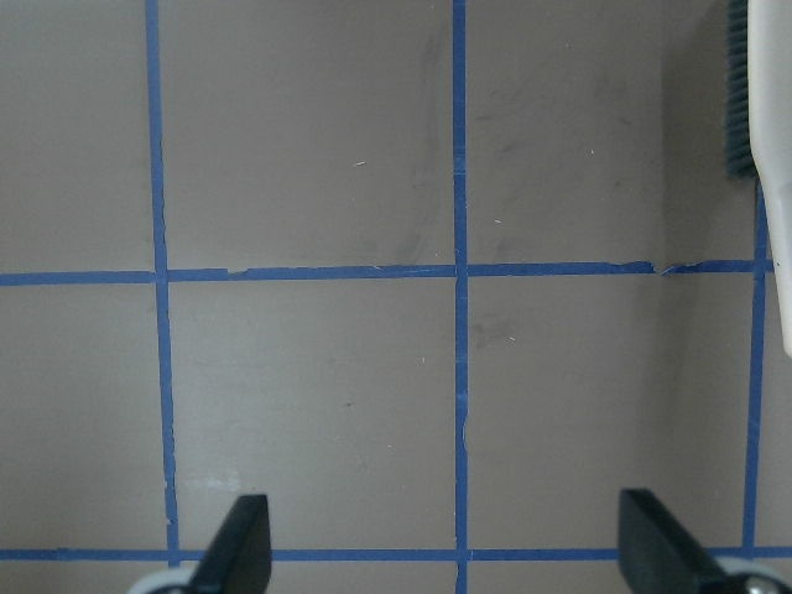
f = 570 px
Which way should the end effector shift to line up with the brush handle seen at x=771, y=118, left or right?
right

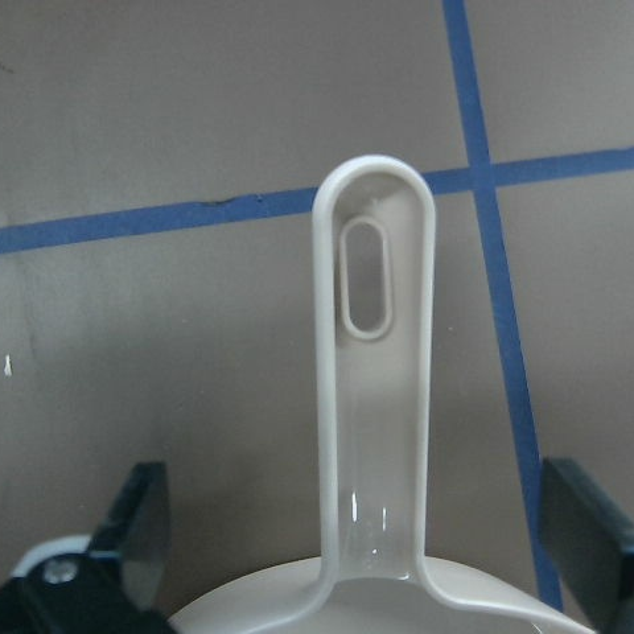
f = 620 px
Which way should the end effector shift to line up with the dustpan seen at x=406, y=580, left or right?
right

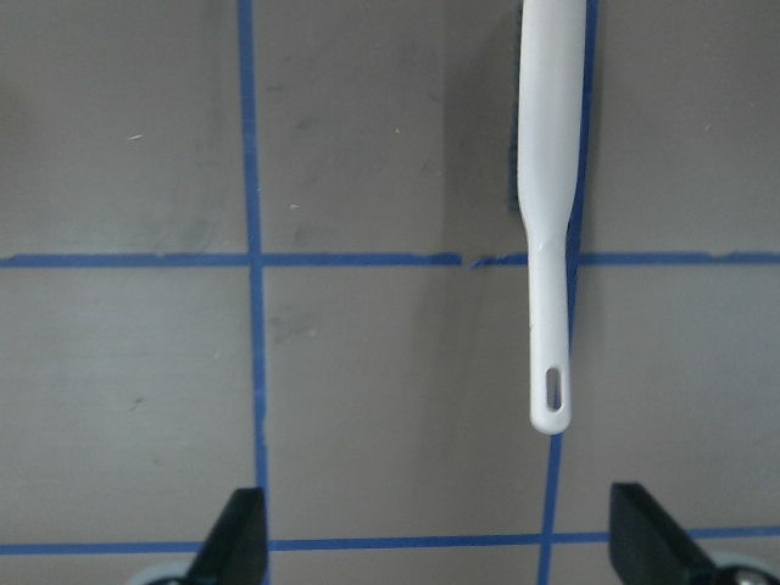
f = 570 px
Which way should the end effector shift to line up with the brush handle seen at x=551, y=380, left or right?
right

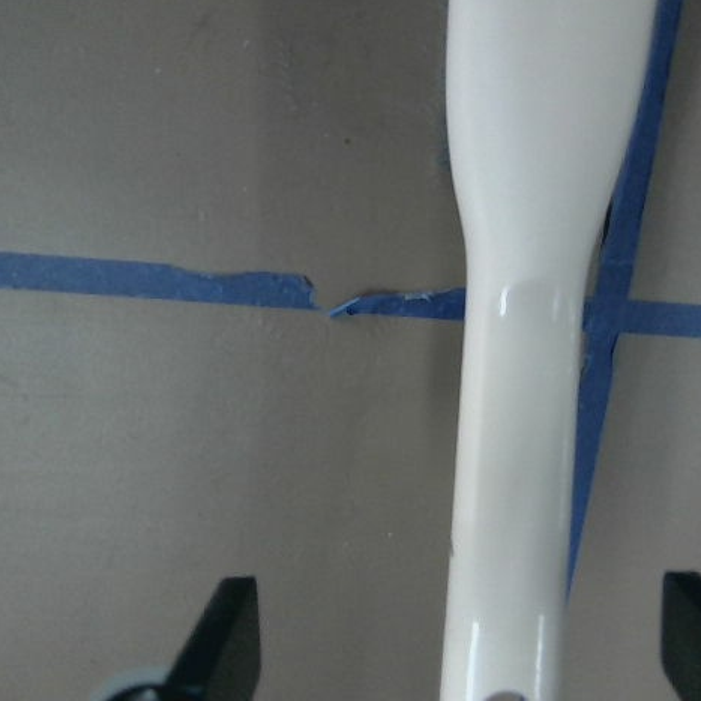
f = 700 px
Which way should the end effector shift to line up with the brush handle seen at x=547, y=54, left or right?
right

